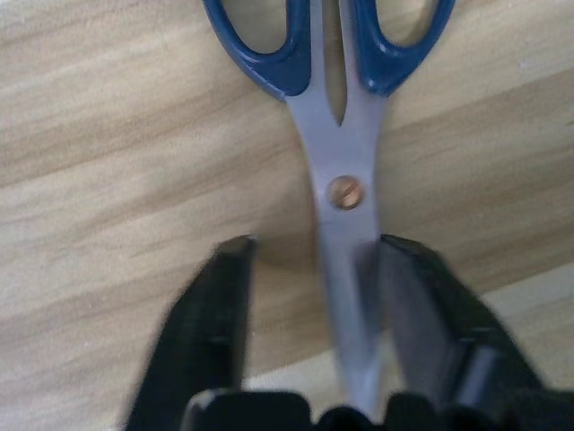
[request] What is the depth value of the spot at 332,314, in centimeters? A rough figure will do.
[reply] 11
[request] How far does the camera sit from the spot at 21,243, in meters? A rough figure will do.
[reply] 0.11
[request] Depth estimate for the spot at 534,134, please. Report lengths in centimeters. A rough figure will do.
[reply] 11
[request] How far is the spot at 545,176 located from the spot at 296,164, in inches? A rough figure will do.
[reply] 3
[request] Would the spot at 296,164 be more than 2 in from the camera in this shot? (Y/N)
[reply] Y
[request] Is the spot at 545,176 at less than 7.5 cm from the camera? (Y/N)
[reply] N
